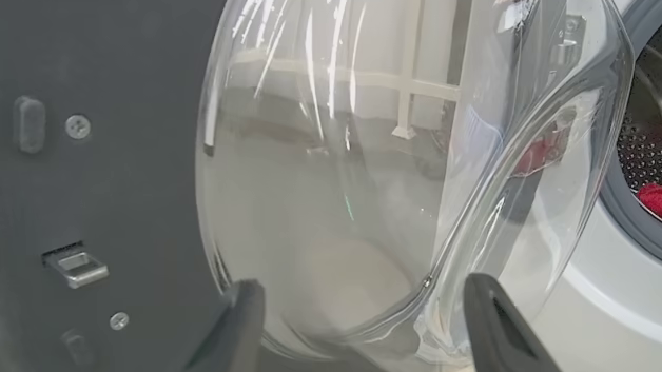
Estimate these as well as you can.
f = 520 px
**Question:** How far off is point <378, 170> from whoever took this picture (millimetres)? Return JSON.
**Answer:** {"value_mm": 184}

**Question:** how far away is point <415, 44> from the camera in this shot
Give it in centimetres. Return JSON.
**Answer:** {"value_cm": 18.4}

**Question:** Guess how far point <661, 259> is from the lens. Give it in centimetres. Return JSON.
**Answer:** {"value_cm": 47.0}

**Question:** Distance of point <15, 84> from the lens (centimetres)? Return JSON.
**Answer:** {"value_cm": 11.8}

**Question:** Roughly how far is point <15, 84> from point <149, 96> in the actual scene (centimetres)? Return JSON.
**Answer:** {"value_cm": 3.0}

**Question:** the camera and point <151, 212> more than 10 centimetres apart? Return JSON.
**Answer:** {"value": true}

